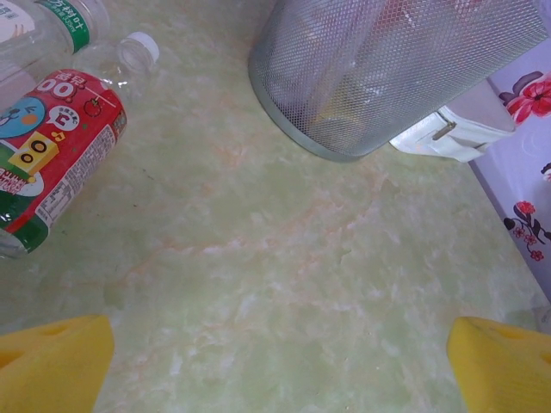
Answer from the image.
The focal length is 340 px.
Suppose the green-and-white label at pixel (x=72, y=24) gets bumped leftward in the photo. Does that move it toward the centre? no
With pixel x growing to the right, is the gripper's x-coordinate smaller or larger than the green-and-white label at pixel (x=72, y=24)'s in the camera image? larger
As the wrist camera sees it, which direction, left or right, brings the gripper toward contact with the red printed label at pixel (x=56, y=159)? left
